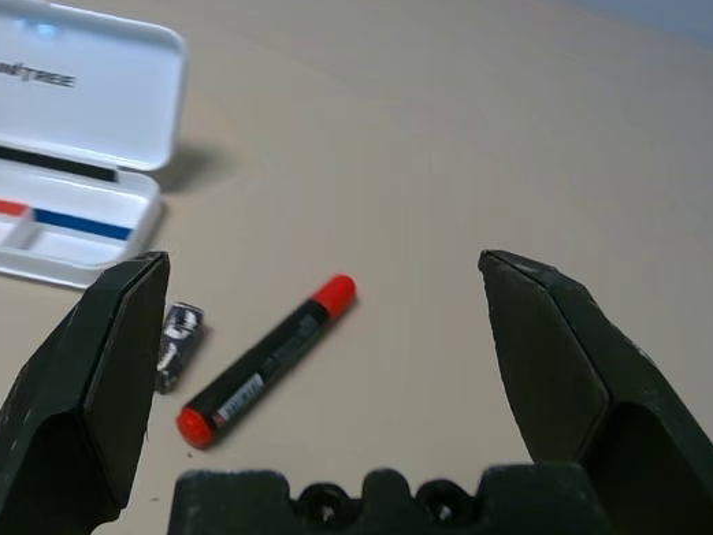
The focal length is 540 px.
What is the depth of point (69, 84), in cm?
32.9
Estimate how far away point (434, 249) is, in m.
0.344
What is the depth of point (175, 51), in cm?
32.0
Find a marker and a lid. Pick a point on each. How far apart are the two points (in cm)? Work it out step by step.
Marker: at (231, 396), depth ≈ 22.9 cm
Lid: at (7, 69), depth ≈ 32.9 cm
Gap across the image ≈ 22.6 cm
Depth gap = 32.9 - 22.9 = 10.0 cm
Distance = sqrt(gap across the image^2 + depth gap^2) = sqrt(22.6^2 + 10.0^2) = 24.7 cm
